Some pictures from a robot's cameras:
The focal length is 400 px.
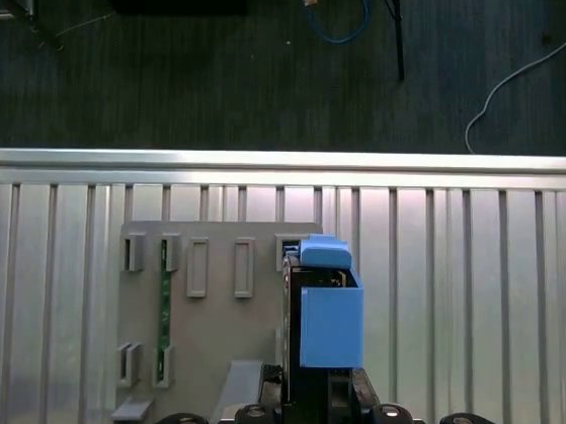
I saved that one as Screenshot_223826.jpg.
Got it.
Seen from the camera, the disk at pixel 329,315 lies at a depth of 12.4 centimetres.
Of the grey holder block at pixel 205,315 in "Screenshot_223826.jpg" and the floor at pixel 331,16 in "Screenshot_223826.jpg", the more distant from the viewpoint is the floor.
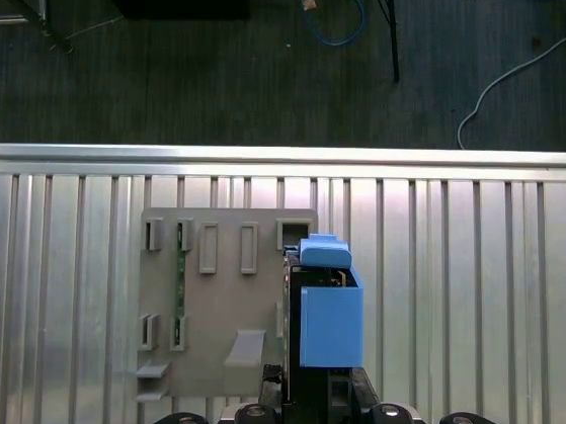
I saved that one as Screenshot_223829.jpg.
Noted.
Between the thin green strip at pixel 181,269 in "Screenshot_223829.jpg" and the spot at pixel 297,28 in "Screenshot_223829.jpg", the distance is 112.4 centimetres.
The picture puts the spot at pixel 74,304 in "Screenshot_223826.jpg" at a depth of 41.1 centimetres.
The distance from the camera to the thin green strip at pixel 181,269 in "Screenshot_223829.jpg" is 45.7 centimetres.
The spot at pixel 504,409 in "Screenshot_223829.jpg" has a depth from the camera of 46.1 centimetres.
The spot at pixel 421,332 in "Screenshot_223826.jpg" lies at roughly 41.2 centimetres from the camera.
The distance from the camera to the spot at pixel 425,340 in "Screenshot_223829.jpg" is 46.8 centimetres.
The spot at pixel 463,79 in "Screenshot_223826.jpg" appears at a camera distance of 128.0 centimetres.
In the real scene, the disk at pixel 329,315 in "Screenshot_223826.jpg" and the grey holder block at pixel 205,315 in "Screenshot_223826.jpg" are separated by 30.3 centimetres, point to point.
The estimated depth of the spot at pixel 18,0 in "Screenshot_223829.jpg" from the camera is 108.5 centimetres.
